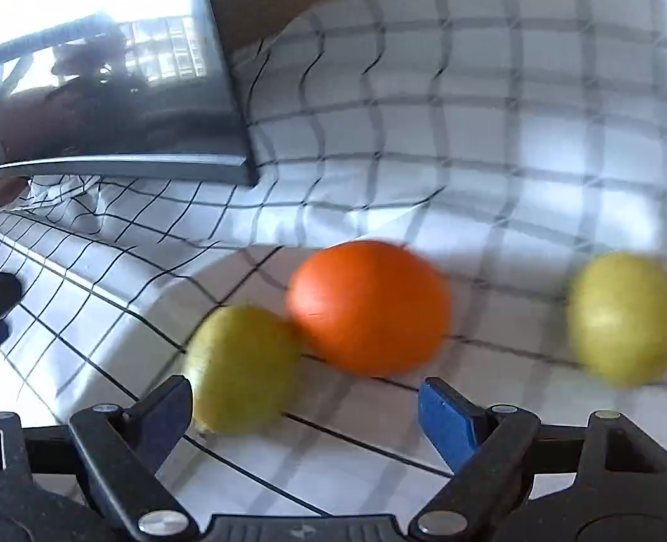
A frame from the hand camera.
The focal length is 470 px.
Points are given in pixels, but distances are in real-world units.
Measured point to point, the point at x=442, y=304 and the point at x=466, y=165 are 0.093 meters apart.
Measured point to point, the point at x=72, y=337 and the point at x=559, y=351 are 0.267 meters apart.
Measured point to point, the point at x=286, y=187 and the point at x=417, y=464 are 0.213 meters apart.
Between the point at x=559, y=351 and the point at x=286, y=187, the one more in the foreground is the point at x=559, y=351.
Depth comparison of the point at x=466, y=165 and the point at x=417, y=464: the farther is the point at x=466, y=165.
